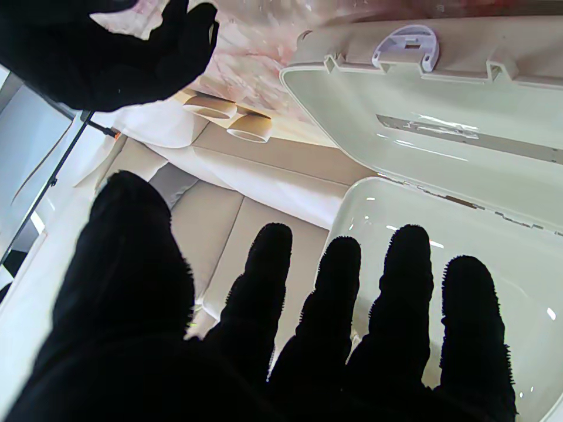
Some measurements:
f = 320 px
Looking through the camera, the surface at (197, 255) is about 59.5 cm away.
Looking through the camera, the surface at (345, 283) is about 13.4 cm away.
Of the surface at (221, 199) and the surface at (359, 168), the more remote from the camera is the surface at (221, 199).
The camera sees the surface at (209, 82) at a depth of 62.8 cm.
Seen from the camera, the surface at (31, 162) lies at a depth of 203.6 cm.
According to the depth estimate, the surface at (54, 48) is 18.5 cm from the camera.
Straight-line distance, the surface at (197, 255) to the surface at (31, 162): 208.4 cm.
